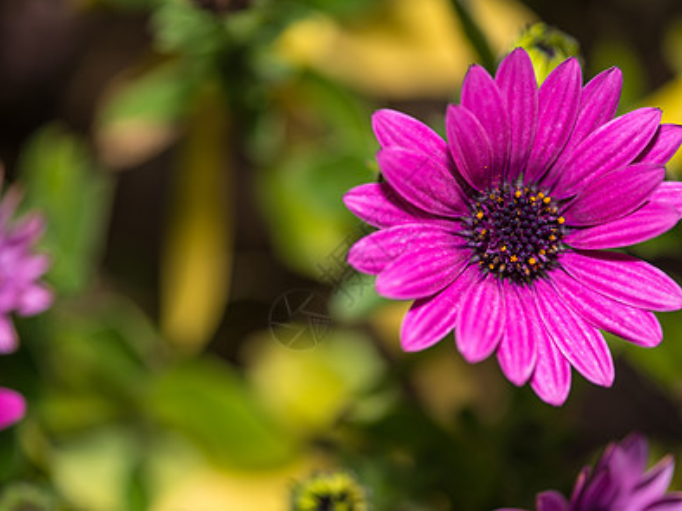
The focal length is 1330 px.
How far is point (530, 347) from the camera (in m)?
0.176
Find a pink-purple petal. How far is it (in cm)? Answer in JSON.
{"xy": [518, 106], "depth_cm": 18.0}
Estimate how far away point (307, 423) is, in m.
0.275
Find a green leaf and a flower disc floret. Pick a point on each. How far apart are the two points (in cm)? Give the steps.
Green leaf: at (66, 205), depth ≈ 25.7 cm
Flower disc floret: at (514, 232), depth ≈ 19.7 cm
Gap in the image plane ≈ 8.0 cm
Depth gap = 25.7 - 19.7 = 6.0 cm
Total distance = √(gap in the image plane² + depth gap²) = √(8.0² + 6.0²) = 10.0 cm
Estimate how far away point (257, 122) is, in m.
0.248
